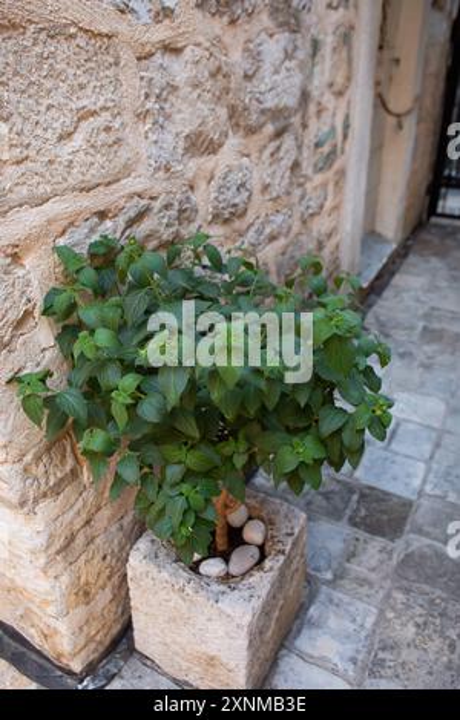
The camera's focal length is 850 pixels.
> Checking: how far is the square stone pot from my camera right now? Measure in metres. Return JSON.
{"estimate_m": 1.69}
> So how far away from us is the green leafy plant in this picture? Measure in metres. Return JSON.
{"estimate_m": 1.56}
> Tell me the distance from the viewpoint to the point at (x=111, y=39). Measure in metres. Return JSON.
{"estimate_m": 1.55}
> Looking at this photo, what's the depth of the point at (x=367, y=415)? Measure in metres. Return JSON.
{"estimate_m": 1.52}
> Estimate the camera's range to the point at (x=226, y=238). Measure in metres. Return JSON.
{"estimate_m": 2.10}
